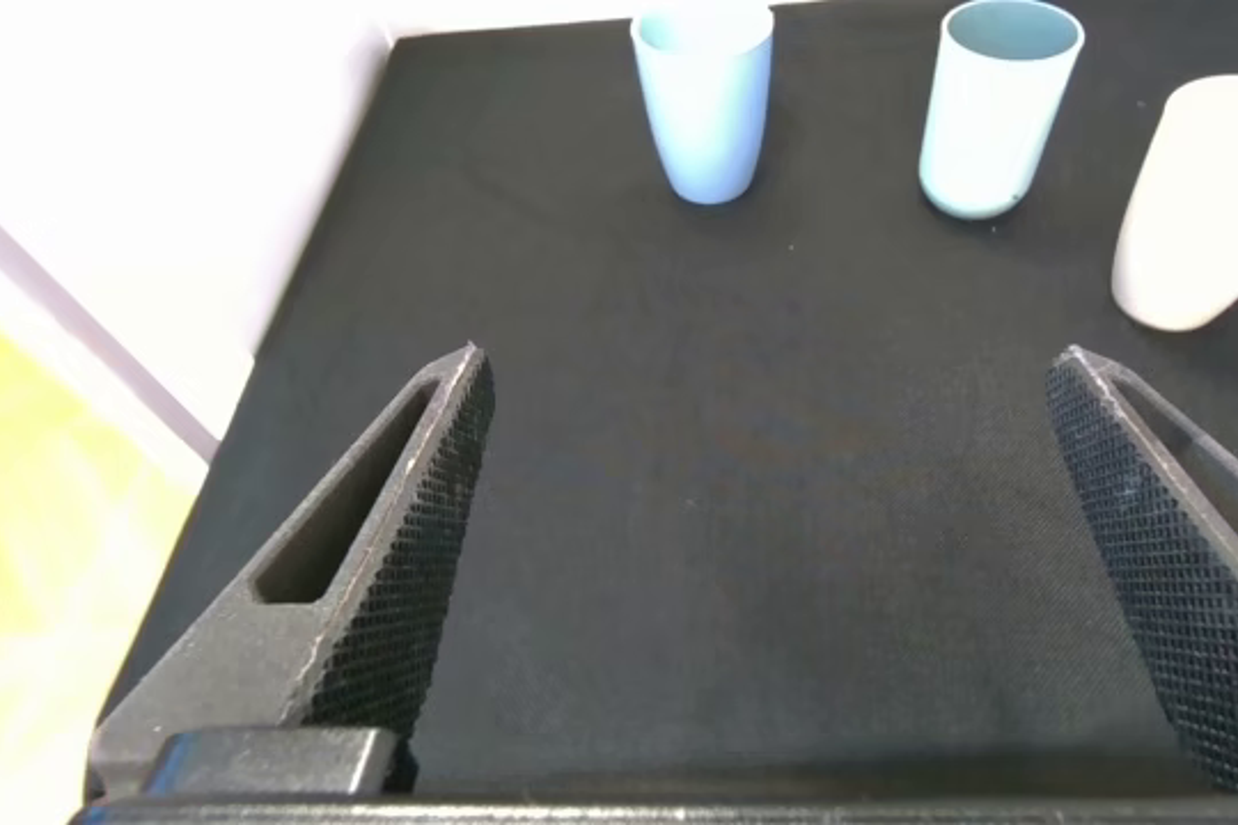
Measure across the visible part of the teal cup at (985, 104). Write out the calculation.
Real size ≈ 6.7 cm
Edge pixels: (933, 85), (1052, 129)
Apparent size = sqrt((1052 - 933)^2 + (129 - 85)^2) = 127 px
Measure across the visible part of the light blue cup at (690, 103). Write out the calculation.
Real size ≈ 7.1 cm
Edge pixels: (645, 103), (766, 103)
Apparent size = 766 - 645 = 121 px
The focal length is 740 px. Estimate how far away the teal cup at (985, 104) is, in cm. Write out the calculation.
Distance = focal length * real size / apparent size = 740 * 6.7 / 127 = 39.0 cm
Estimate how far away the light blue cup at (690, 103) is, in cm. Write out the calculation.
Distance = focal length * real size / apparent size = 740 * 7.1 / 121 = 43.4 cm
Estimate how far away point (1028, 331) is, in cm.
39.1
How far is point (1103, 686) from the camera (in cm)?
27.9
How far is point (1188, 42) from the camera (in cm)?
55.5
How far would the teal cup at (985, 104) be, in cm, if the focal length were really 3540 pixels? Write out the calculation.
Distance = focal length * real size / apparent size = 3540 * 6.7 / 127 = 186.8 cm
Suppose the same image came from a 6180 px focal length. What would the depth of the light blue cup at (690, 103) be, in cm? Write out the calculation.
Distance = focal length * real size / apparent size = 6180 * 7.1 / 121 = 362.6 cm
